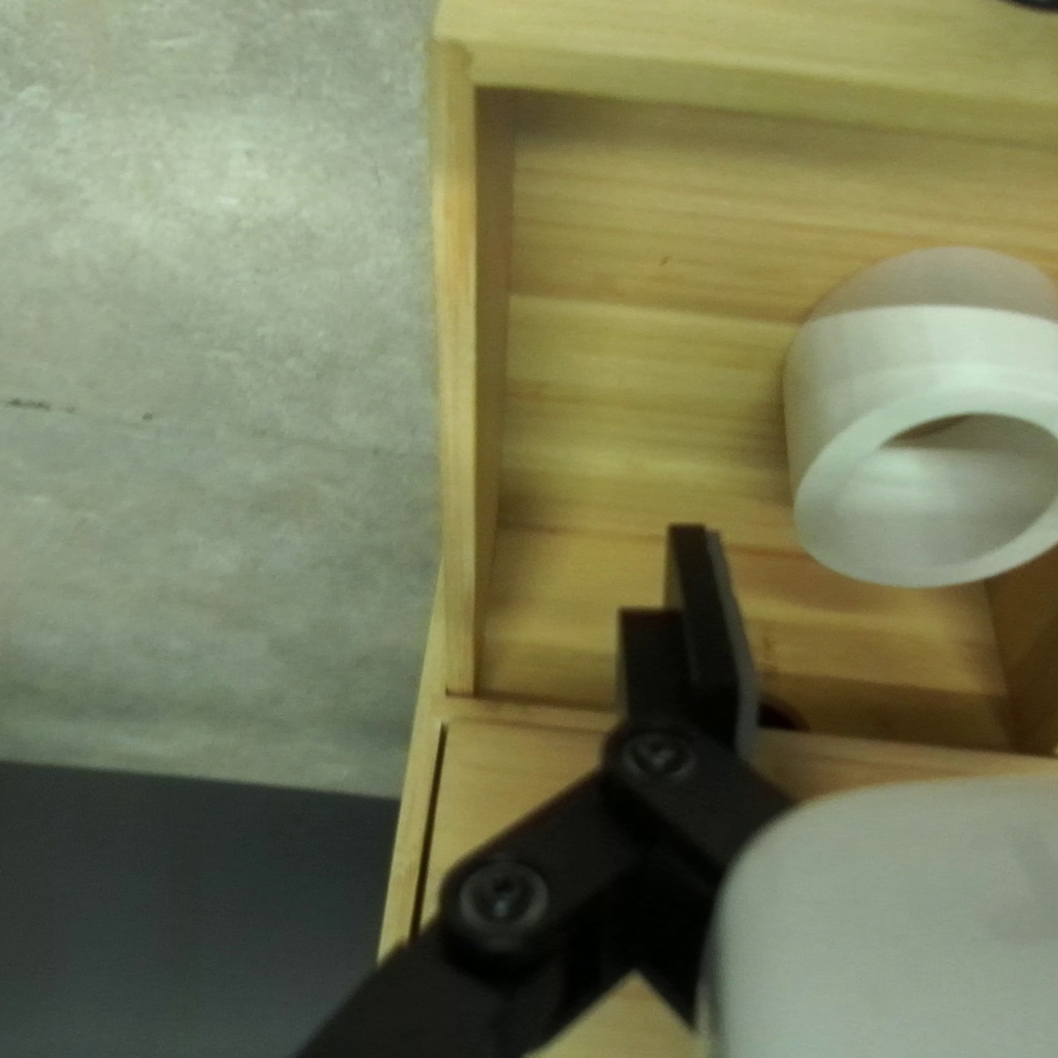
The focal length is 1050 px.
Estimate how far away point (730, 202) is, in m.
0.212
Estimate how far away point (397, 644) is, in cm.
40.4
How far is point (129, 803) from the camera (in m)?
0.561
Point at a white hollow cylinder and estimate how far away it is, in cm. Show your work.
Position in the image: (937, 512)
Endpoints: (928, 250), (964, 582)
Apparent span = √((964 − 928)² + (582 − 250)²) = 334 px
Real span ≈ 7.5 cm
Distance from the camera = focal length × real span ÷ apparent span = 1050 × 7.5 ÷ 334 = 23.6 cm
